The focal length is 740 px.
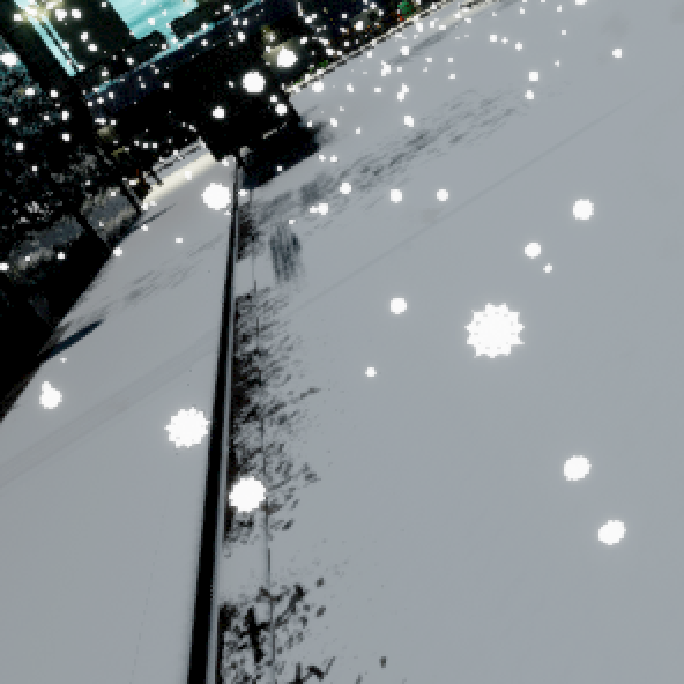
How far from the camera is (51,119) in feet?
96.8

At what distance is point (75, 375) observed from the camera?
12.8 metres

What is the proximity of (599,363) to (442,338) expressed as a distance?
2015 millimetres

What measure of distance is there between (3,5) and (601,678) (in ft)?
91.4

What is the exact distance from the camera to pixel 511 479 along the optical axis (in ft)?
14.9

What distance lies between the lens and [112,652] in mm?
5174

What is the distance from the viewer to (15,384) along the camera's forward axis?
14889mm

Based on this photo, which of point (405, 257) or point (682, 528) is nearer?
point (682, 528)

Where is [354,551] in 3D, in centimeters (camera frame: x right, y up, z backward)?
(13, -132, -494)

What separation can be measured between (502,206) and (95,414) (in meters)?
5.70

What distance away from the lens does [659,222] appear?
20.1ft

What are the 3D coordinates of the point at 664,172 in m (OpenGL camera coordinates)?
(3.28, 1.73, -6.95)

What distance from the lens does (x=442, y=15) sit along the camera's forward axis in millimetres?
48485

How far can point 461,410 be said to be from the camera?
18.3 feet

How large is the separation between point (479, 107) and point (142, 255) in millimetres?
10372

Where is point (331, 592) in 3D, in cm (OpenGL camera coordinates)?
(-2, -150, -474)

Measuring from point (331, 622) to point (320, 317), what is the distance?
5.13m

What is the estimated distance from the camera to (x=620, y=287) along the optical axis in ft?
18.4

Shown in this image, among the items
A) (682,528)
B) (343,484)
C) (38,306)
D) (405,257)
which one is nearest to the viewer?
(682,528)

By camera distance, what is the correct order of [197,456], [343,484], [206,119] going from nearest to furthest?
[343,484] < [197,456] < [206,119]

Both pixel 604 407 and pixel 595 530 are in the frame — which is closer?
pixel 595 530

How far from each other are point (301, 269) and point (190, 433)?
8.84 m

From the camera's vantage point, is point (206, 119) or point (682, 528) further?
point (206, 119)
